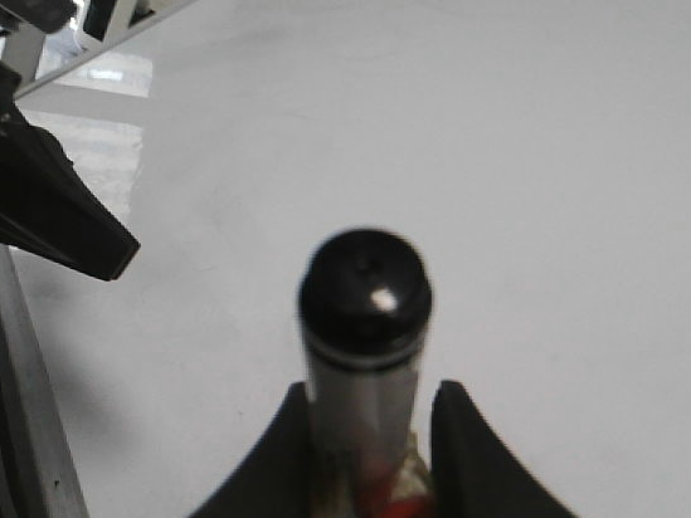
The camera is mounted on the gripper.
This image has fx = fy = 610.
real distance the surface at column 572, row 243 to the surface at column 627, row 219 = 1.4in.
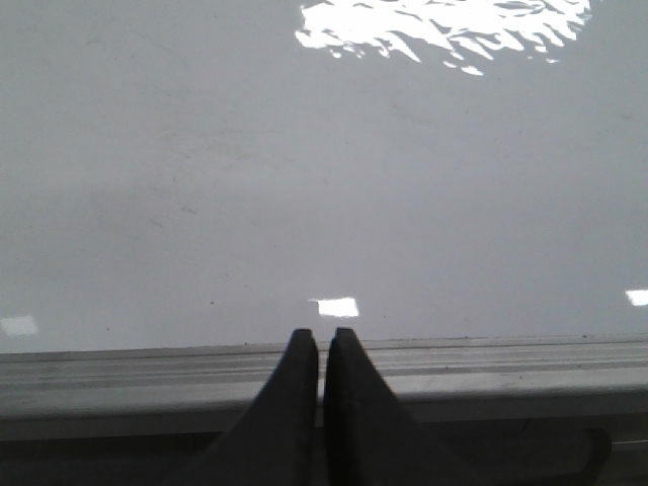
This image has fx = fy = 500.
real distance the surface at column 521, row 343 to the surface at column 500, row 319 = 0.4in.
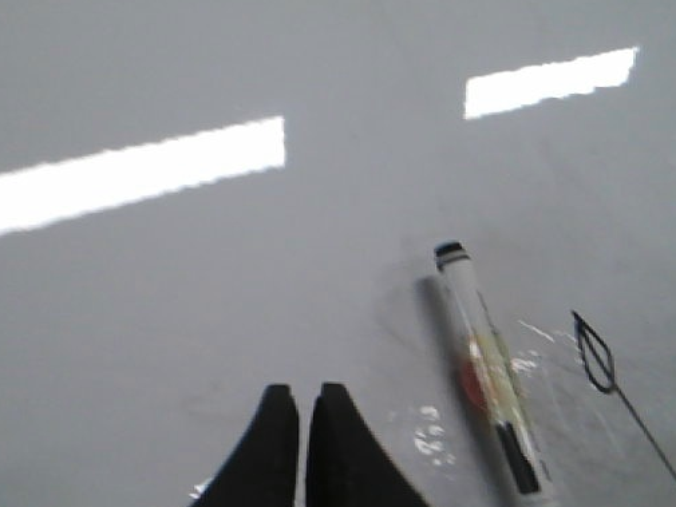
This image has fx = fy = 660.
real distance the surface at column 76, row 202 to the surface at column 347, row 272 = 4.8in.
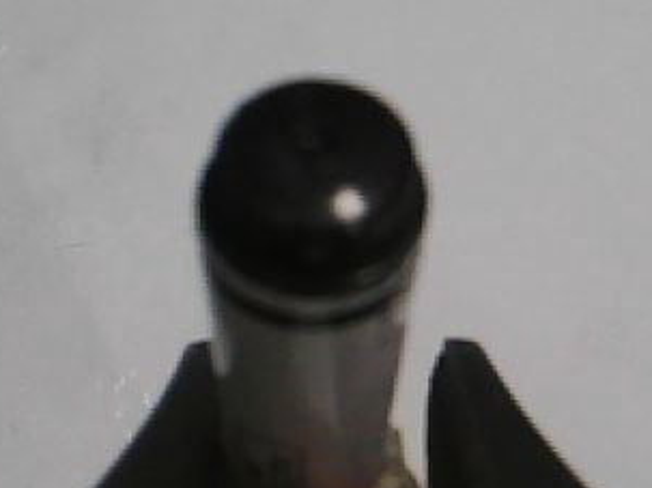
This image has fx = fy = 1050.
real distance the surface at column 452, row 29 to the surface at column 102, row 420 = 8.4in.
